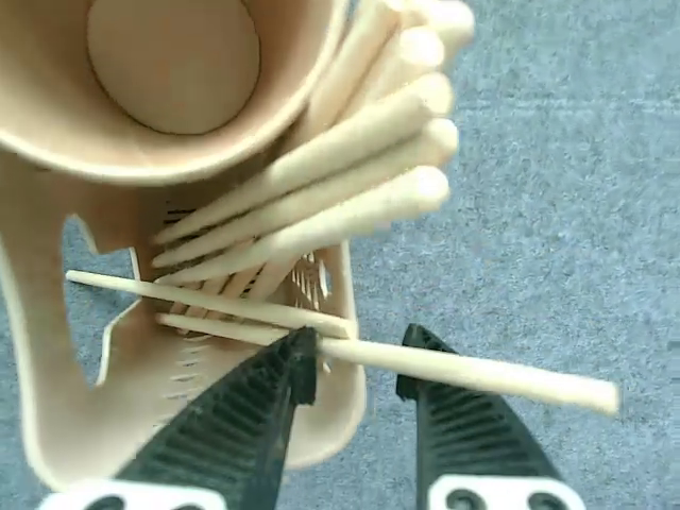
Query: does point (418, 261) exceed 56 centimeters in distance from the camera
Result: no
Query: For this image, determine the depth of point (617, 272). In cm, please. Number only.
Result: 30.9
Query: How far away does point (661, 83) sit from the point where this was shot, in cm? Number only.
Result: 30.5
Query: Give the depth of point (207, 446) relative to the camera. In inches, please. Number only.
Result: 3.4
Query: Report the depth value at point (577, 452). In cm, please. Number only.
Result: 31.7
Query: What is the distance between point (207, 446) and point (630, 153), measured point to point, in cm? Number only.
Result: 31.3
